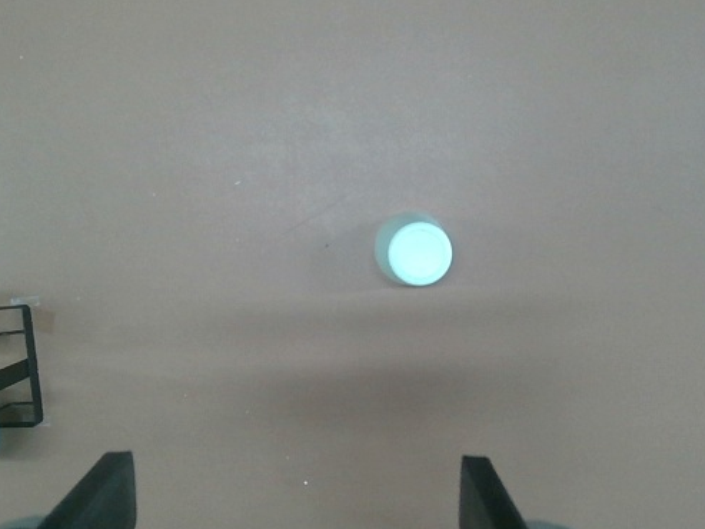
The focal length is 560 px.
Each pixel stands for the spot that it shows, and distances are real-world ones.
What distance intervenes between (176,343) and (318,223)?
196 millimetres

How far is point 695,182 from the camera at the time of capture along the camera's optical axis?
0.562 meters

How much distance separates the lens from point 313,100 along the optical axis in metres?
0.558

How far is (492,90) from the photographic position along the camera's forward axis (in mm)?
556

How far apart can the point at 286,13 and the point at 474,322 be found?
36.6 cm

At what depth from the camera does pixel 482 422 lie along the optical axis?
58.2cm

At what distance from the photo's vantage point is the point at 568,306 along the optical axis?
0.573 metres

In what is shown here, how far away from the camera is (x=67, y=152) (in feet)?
1.846

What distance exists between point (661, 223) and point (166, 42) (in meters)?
0.534

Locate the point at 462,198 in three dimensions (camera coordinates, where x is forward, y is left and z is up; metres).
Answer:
(0.565, -0.111, 0.067)

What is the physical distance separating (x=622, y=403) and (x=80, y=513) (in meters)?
0.582

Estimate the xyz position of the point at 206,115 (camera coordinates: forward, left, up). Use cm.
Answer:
(55.9, 14.9, 15.2)

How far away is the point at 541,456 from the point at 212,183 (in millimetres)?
447

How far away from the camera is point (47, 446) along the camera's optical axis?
587 millimetres

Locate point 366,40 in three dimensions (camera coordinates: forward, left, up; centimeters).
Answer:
(55.2, -1.4, 22.3)

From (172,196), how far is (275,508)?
1.145 ft

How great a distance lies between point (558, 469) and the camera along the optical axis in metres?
0.585

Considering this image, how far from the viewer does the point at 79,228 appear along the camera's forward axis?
569 millimetres
